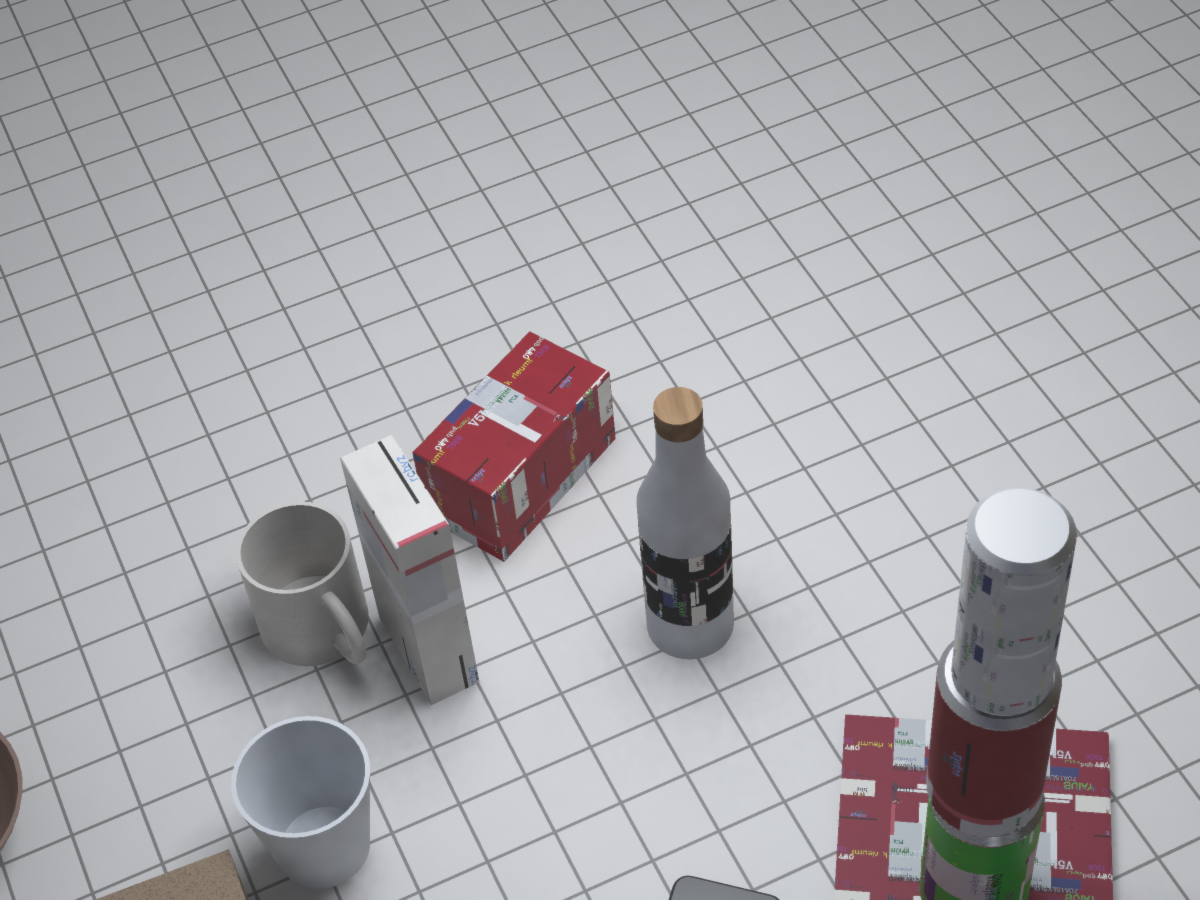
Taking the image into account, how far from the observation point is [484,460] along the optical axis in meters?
1.522

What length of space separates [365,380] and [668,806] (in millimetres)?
437

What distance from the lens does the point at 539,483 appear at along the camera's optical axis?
1.552 metres

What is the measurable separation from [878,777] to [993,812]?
199 millimetres

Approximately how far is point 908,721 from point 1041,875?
0.135 metres

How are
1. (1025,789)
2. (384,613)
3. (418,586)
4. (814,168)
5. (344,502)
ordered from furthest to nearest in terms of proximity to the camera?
(814,168), (344,502), (384,613), (418,586), (1025,789)

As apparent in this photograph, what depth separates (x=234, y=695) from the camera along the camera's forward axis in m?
1.505

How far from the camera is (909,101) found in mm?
1834

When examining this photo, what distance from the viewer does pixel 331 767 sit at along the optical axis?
1412 millimetres

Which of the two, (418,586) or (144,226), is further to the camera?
(144,226)

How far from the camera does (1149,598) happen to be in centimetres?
150.7

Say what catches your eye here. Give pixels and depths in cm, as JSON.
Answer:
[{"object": "box", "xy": [517, 444], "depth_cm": 152.9}, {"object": "mug", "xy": [301, 561], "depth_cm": 154.5}]

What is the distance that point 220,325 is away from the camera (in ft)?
5.656

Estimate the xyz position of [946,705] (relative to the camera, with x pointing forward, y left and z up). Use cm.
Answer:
(117.6, -18.4, -13.6)

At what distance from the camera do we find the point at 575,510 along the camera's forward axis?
158.7 cm

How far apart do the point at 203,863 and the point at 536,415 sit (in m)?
0.390

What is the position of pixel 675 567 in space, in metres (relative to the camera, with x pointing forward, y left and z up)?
(1.419, -0.048, -0.075)

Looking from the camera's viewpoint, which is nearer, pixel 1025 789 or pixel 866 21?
pixel 1025 789
